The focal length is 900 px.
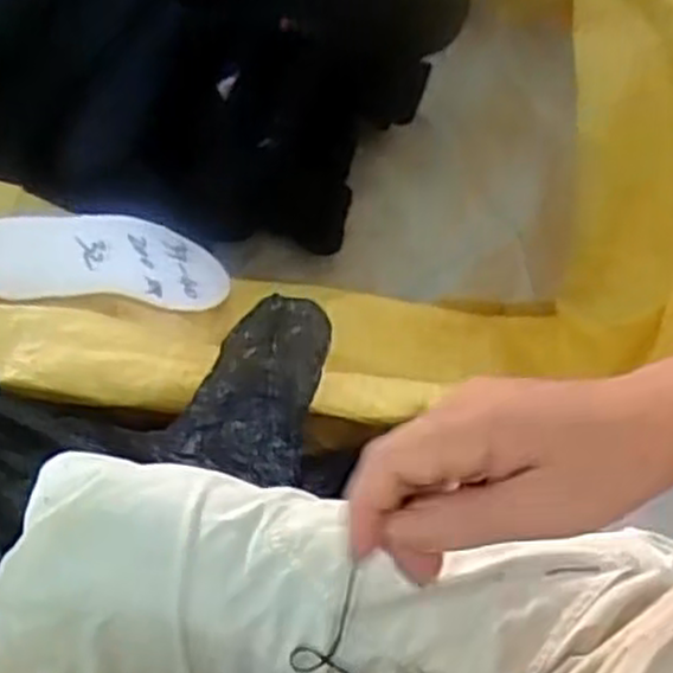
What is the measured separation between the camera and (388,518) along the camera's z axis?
360 millimetres

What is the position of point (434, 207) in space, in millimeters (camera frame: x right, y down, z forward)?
(122, -164, 1292)

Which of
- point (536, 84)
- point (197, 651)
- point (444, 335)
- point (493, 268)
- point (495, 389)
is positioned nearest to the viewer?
point (495, 389)

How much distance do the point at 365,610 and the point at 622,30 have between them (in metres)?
0.767

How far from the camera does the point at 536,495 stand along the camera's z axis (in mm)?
352

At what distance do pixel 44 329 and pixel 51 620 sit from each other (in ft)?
1.030

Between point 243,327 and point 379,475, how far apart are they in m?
0.357

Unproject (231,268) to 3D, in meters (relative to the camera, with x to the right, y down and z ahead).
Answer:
(-0.133, -0.081, 1.144)

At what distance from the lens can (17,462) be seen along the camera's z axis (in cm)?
54.6

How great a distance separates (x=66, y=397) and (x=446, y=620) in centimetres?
35.6

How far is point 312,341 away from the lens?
0.704 metres

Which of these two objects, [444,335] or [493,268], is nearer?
[444,335]

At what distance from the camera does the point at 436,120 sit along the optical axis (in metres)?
1.303

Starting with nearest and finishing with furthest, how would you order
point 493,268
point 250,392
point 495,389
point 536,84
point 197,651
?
1. point 495,389
2. point 197,651
3. point 250,392
4. point 493,268
5. point 536,84

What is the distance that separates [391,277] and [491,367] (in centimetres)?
29.1

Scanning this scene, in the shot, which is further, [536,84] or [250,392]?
[536,84]

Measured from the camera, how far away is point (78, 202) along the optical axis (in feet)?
3.897

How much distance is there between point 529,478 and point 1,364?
477mm

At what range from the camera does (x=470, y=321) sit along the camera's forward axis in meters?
0.927

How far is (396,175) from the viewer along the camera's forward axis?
126.5cm

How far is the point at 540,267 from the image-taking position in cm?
115.8

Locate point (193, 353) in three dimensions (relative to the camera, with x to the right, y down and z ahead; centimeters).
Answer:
(-11.5, 1.5, 72.2)

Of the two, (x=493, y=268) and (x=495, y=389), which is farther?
(x=493, y=268)
